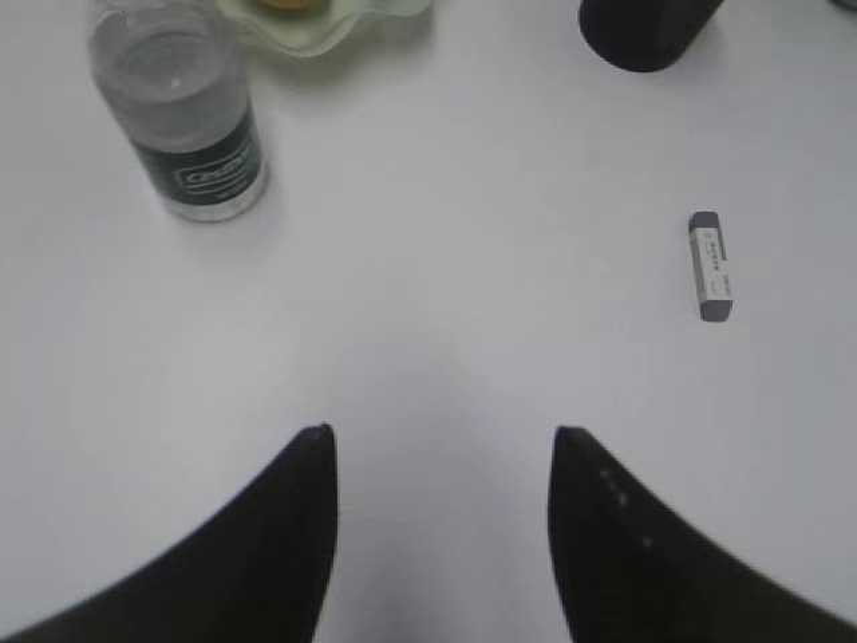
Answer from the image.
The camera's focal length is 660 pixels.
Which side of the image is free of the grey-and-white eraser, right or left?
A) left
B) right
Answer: A)
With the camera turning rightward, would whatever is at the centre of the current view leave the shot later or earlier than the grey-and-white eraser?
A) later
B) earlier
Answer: B)
